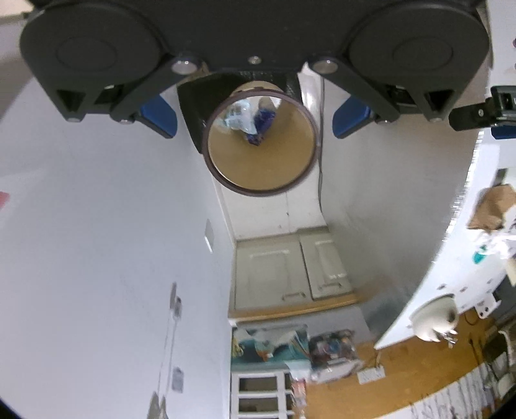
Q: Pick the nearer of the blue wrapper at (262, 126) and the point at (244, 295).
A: blue wrapper at (262, 126)
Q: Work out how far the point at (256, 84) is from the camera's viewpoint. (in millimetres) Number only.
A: 589
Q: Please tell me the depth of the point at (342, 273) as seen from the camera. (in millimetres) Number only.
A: 1024
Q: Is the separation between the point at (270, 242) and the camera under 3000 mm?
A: Yes.
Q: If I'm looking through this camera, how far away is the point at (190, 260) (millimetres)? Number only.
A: 652
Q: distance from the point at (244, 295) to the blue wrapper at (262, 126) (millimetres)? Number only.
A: 765
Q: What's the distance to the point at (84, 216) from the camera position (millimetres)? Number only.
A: 271
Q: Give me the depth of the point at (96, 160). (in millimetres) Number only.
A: 309
